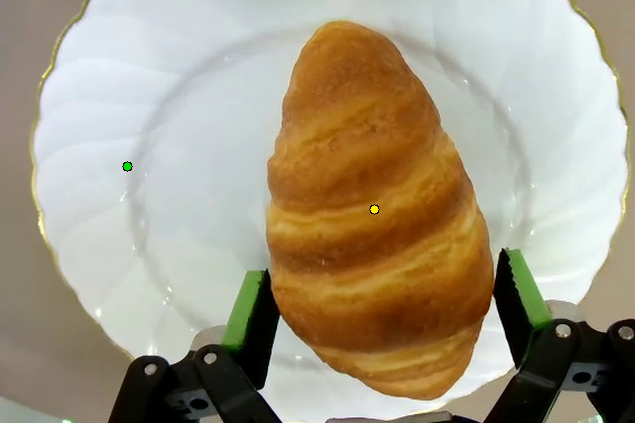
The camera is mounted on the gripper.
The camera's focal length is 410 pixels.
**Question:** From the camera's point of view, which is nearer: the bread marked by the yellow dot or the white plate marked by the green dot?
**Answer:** the bread

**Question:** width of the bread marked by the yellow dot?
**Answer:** 6.1 cm

